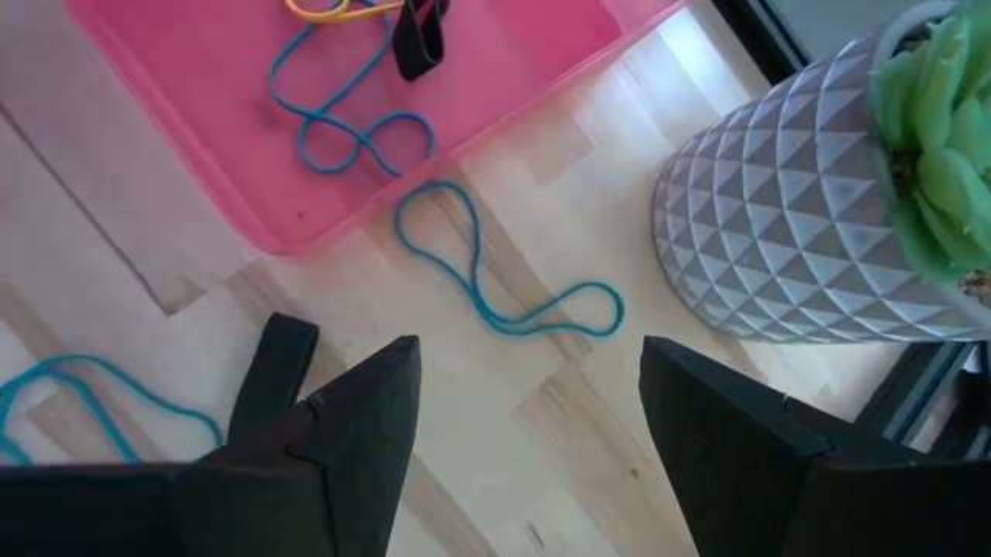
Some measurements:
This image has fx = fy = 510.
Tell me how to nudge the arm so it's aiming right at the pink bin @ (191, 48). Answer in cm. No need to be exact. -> 15 centimetres to the left, then 7 centimetres up.
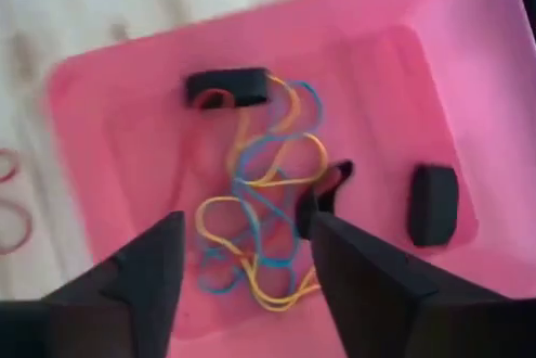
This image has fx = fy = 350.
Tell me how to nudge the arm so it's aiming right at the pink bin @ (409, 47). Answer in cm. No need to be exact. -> 13 centimetres to the right, then 5 centimetres up.
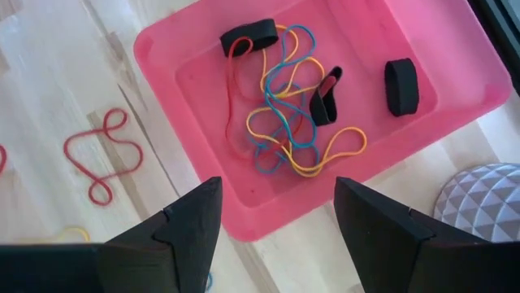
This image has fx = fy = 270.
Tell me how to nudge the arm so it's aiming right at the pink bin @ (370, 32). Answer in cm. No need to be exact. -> 11 centimetres to the right, then 7 centimetres up.
